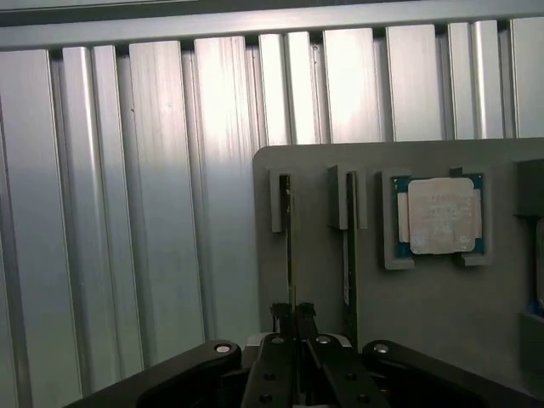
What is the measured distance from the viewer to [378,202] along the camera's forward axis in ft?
0.640

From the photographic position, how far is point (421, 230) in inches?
7.35

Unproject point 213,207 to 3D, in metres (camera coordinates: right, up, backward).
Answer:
(-0.035, 0.000, -0.205)

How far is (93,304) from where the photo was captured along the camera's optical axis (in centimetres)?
20.6

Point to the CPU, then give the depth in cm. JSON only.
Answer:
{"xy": [440, 216], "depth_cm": 18.7}

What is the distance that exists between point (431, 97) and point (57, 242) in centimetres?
24.9

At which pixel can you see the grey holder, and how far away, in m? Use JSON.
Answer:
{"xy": [426, 314], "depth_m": 0.201}

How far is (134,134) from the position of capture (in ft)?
0.673

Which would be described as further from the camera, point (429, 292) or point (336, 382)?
point (429, 292)

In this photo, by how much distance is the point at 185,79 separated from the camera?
0.676 feet

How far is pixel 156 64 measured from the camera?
8.04 inches

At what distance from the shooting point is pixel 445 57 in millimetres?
208

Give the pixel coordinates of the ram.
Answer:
[289, 247]

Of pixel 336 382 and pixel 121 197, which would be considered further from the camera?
pixel 121 197

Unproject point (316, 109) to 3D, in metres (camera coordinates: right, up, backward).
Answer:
(0.028, 0.061, -0.206)

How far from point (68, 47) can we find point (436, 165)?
235 mm

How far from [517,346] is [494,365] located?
1.8cm

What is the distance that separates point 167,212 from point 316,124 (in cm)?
10.6

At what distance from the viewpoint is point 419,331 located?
20.2 centimetres
